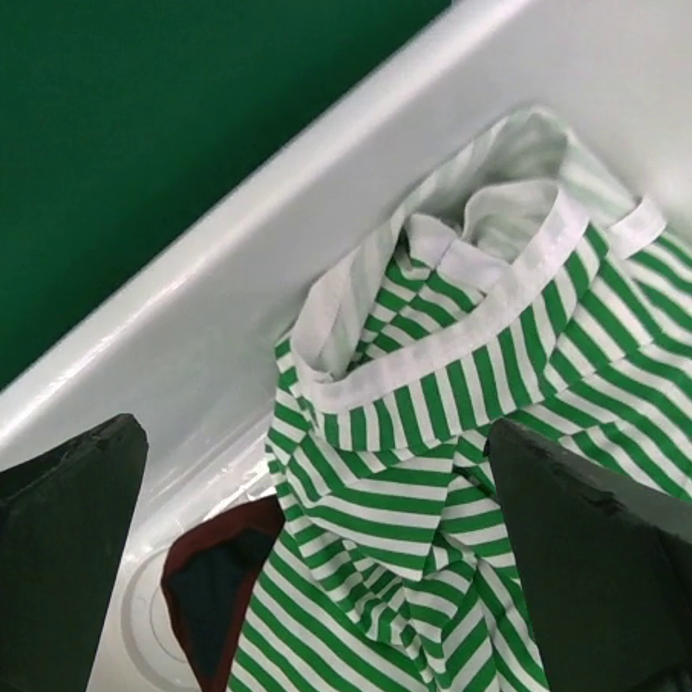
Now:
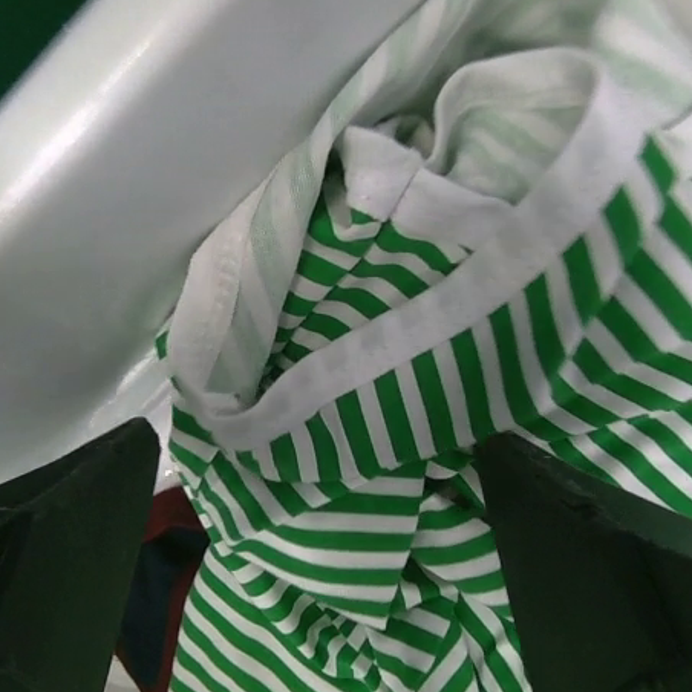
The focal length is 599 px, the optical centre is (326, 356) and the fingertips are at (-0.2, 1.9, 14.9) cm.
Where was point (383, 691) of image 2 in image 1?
[415, 645]
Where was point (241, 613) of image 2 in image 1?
[300, 589]
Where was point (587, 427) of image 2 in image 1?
[571, 428]
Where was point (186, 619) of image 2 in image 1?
[253, 599]
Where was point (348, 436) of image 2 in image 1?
[402, 418]
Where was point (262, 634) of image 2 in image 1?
[315, 610]
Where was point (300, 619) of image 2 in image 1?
[350, 591]
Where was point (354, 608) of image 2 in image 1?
[397, 561]
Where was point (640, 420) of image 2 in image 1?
[609, 428]
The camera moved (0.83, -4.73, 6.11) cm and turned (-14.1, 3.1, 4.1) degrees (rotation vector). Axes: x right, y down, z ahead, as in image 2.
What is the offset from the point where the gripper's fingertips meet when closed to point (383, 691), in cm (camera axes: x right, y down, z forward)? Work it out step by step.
Match in image 1: (415, 645)
Lens distortion: small
With the camera's turn undone = (415, 645) rotated by (14.1, -3.1, -4.1) degrees = (390, 473)
Shift in y = 473 − 691 = -218 px
Pixels from centre = 473 − 356 = 117 px
Depth = (focal length × move down − pixels from centre × move ahead) / shift = (599 × (-4.73) − 117 × 6.11) / (-218) = (-2833.27 − 714.87) / (-218) = -3548.14 / (-218) = 16.3 cm
Right of the camera ≈ 1.6 cm
Down from the camera ≈ 9.3 cm
From the fingertips = (right, down, depth) − fingertips = (1.6, 9.3, 16.3) − (-0.2, 1.9, 14.9) = (1.8, 7.4, 1.4) cm
Between the fingers? no
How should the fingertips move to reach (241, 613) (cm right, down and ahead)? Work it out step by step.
Match in image 1: (300, 589)
Lens distortion: small
With the camera's turn undone = (300, 589) rotated by (14.1, -3.1, -4.1) degrees = (281, 434)
Shift in y = 434 − 613 = -179 px
Pixels from centre = 434 − 356 = 78 px
Depth = (focal length × move down − pixels from centre × move ahead) / shift = (599 × (-4.73) − 78 × 6.11) / (-179) = (-2833.27 − 476.58) / (-179) = -3309.85 / (-179) = 18.5 cm
Right of the camera = (x − centre x) × depth / focal length = (241 − 326) × 18.5 / 599 = -2.6 cm
Down from the camera = (y − centre y) × depth / focal length = (613 − 356) × 18.5 / 599 = 7.9 cm
From the fingertips = (right, down, depth) − fingertips = (-2.6, 7.9, 18.5) − (-0.2, 1.9, 14.9) = (-2.4, 6.0, 3.6) cm
Between the fingers? no
